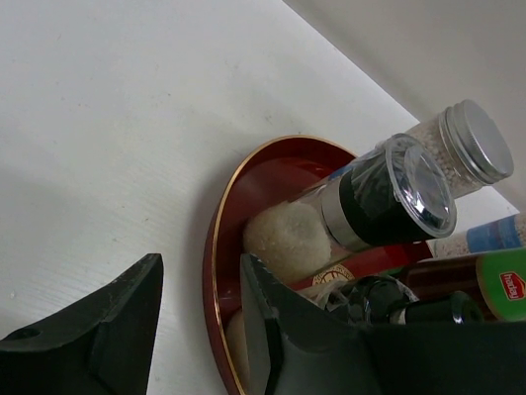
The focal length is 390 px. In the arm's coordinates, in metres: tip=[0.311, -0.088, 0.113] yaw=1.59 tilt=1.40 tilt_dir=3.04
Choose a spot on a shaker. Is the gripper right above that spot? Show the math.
Shaker: at (482, 140)
Going straight down, the gripper lands at: (104, 314)
Gap right in the image ≈ 0.168 m
Gap up in the image ≈ 0.099 m
Image right, in the arm's axes = (cos(yaw), sin(yaw)) = (cos(1.59), sin(1.59)) = (-0.019, 1.000)
Image up, in the arm's axes = (-sin(yaw), cos(yaw)) = (-1.000, -0.019)
Move = gap right × image right + gap up × image up = 0.168 × (-0.019, 1.000) + 0.099 × (-1.000, -0.019) = (-0.102, 0.166) m
Target = tip + move = (0.311, -0.088) + (-0.102, 0.166) = (0.209, 0.078) m
Length of the move = √((-0.102)² + 0.166²) = 0.195 m
Lined up (within 0.02 m)? 0.195 ≥ 0.02, so no
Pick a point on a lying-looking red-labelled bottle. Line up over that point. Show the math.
Lying-looking red-labelled bottle: at (496, 283)
Going straight down, the gripper lands at: (104, 314)
Gap right in the image ≈ 0.174 m
Gap up in the image ≈ 0.013 m
Image right, in the arm's axes = (cos(yaw), sin(yaw)) = (cos(1.59), sin(1.59)) = (-0.019, 1.000)
Image up, in the arm's axes = (-sin(yaw), cos(yaw)) = (-1.000, -0.019)
Move = gap right × image right + gap up × image up = 0.174 × (-0.019, 1.000) + 0.013 × (-1.000, -0.019) = (-0.016, 0.174) m
Target = tip + move = (0.311, -0.088) + (-0.016, 0.174) = (0.295, 0.086) m
Length of the move = √((-0.016)² + 0.174²) = 0.175 m
Lined up before the move (within 0.02 m)? 0.175 ≥ 0.02, so no
